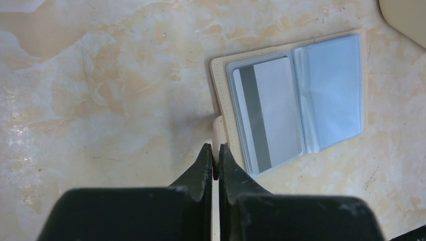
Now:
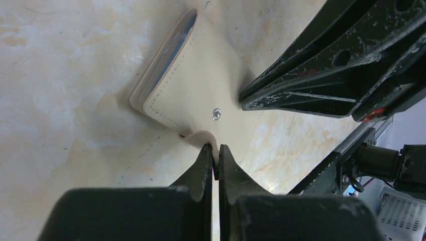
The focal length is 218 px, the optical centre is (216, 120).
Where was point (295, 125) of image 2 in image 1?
[374, 181]
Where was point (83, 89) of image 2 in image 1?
[203, 112]
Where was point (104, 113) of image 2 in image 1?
[212, 131]
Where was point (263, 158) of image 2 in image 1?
hidden
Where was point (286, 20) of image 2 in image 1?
[378, 76]
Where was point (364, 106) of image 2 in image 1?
out of view
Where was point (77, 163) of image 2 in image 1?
[186, 163]
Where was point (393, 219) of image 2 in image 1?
out of view
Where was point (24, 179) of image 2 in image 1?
[156, 165]
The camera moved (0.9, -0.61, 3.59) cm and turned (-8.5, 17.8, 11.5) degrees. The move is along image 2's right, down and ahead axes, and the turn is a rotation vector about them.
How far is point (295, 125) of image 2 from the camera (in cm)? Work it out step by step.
Match in image 1: (374, 181)
Lens distortion: small
Corrected for the turn = (374, 181) rotated by (8.5, -17.8, -11.5) degrees = (290, 120)
Parallax in x = 290 - 295 = -5 px, too small to triangulate
Depth ≈ 27.1 cm
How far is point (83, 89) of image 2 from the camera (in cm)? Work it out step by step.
Match in image 1: (203, 112)
Lens distortion: small
Corrected for the turn = (203, 112) rotated by (8.5, -17.8, -11.5) degrees = (126, 88)
Parallax in x = 126 - 83 = 43 px
Pixels from centre = 126 - 216 = -90 px
Depth = (focal length * move right - pixels from centre * move ahead) / parallax = (218 * 0.9 - (-90) * 3.59) / 43 = (196.2 - (-323.1)) / 43 = 519.3 / 43 = 12.1 cm
